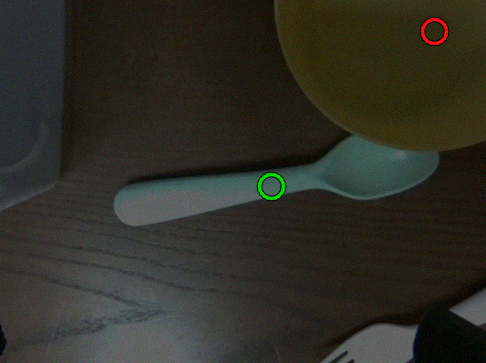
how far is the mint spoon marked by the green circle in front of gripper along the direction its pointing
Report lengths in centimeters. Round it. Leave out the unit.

13

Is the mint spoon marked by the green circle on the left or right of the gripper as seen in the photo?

right

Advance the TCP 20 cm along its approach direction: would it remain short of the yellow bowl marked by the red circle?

No

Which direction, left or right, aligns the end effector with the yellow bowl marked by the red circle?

right

